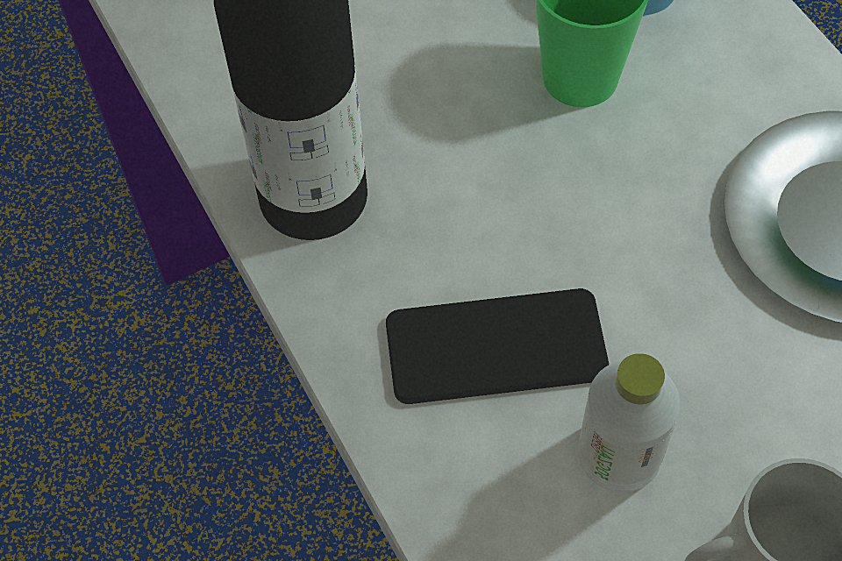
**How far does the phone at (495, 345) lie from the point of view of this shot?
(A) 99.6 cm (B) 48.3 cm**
A

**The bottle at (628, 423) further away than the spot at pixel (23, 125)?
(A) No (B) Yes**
A

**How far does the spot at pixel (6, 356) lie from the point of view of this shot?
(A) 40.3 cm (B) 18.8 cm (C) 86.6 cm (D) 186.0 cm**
D

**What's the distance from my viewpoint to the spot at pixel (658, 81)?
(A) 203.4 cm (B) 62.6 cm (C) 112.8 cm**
C

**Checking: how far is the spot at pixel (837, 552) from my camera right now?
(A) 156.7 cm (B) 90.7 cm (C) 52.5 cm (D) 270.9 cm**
B

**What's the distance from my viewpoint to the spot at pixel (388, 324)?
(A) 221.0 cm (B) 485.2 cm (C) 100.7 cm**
C

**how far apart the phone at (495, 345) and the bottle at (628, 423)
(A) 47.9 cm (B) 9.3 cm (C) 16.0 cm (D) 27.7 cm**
C

